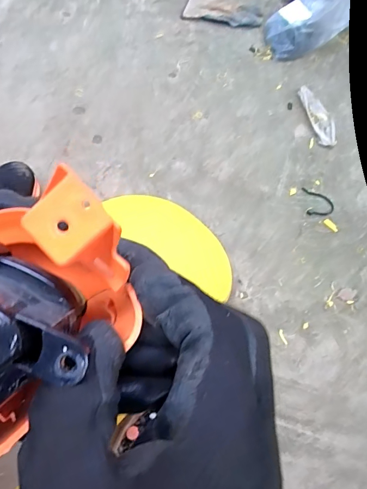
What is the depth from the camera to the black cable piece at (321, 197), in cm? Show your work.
Opposite edges: (301, 188), (332, 212)
Physical size across the view ≈ 8.2 cm
Apparent size = √((332 - 301)² + (212 - 188)²) = 39 px
Focal length ≈ 370 px
Depth = focal length × physical size / apparent size = 370 × 8.2 / 39 = 77.8 cm
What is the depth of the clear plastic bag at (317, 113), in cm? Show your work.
Opposite edges: (305, 86), (332, 147)
Physical size across the view ≈ 15.3 cm
Apparent size = √((332 - 305)² + (147 - 86)²) = 67 px
Depth = focal length × physical size / apparent size = 370 × 15.3 / 67 = 84.5 cm
